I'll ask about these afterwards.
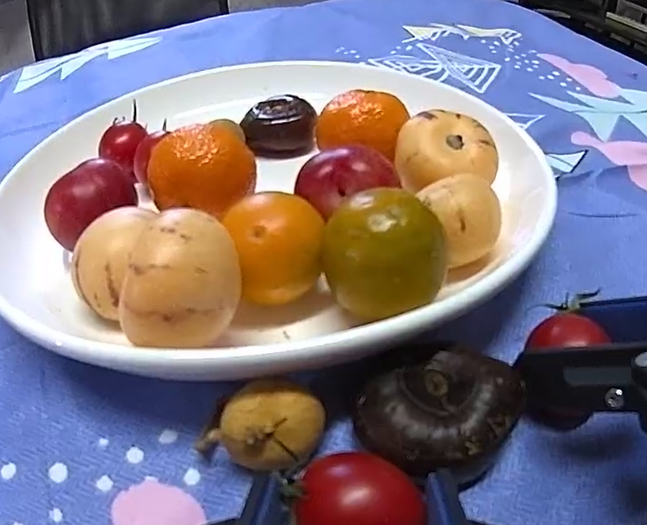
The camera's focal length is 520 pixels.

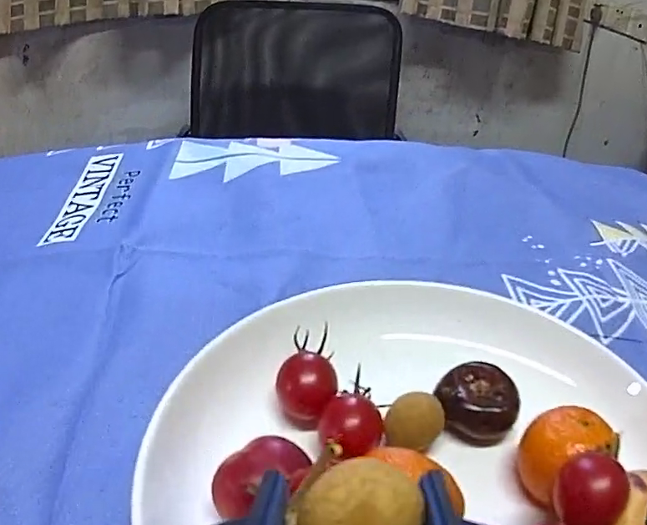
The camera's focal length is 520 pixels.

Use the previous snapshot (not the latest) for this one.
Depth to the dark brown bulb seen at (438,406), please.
roughly 12.9 cm

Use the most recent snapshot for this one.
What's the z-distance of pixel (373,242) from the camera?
roughly 38.6 cm

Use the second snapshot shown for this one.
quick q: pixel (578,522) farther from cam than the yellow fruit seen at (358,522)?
yes

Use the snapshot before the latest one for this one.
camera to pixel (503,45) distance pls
roughly 46.2 cm

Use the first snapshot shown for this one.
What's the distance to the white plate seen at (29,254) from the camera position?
roughly 19.8 cm

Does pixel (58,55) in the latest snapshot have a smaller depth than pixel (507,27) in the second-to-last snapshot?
no

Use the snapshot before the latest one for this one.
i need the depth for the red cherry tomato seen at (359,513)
roughly 10.4 cm

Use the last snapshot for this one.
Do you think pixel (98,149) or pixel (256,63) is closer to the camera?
pixel (98,149)

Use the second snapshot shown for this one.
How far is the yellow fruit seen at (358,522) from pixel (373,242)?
roughly 30.0 cm

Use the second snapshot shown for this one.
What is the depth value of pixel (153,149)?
roughly 51.1 cm

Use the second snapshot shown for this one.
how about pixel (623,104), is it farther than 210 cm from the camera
no

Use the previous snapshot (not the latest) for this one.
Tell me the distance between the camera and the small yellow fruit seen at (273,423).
roughly 12.5 cm

